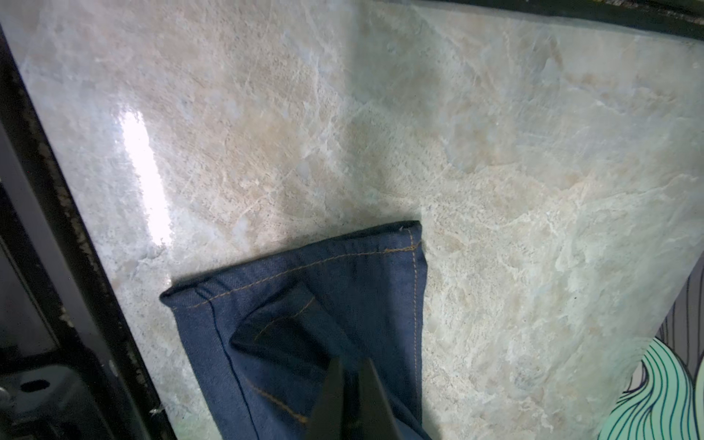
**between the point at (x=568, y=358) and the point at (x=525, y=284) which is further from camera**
the point at (x=568, y=358)

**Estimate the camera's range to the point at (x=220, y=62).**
11.1 cm

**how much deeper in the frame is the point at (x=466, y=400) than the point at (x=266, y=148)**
15.9 cm

